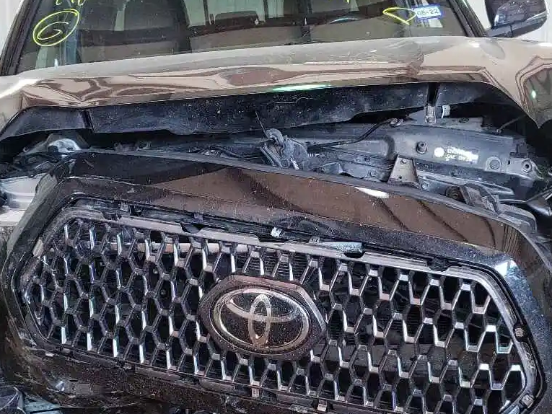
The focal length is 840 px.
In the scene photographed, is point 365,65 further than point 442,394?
Yes

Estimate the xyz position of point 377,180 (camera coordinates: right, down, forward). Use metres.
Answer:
(0.22, -0.06, 1.84)

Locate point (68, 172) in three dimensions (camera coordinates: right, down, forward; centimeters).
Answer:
(-41, -7, 169)

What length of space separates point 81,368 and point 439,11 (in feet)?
6.14

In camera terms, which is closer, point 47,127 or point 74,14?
point 47,127

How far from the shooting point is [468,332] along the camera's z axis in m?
1.47

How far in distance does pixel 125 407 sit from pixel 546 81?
114cm

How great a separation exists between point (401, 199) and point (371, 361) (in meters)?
0.30

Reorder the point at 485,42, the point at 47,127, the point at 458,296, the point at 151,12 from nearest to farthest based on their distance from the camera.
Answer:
1. the point at 458,296
2. the point at 47,127
3. the point at 485,42
4. the point at 151,12

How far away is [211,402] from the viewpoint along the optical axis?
63.0 inches

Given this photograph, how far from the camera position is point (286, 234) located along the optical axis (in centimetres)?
150

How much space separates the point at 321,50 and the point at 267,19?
82 cm

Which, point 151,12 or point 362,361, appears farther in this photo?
point 151,12

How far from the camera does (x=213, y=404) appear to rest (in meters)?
1.60

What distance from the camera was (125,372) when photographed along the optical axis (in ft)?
5.38

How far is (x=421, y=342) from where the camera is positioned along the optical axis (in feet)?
4.87

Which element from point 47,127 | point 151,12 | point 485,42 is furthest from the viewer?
point 151,12

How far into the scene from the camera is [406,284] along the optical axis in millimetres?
1488

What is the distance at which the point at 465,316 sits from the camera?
1.46 m

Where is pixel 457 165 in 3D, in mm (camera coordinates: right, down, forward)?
(426, -96, 1973)

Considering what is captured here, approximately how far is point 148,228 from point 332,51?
0.76 meters

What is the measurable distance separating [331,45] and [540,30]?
8417 millimetres

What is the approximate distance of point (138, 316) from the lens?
5.40ft
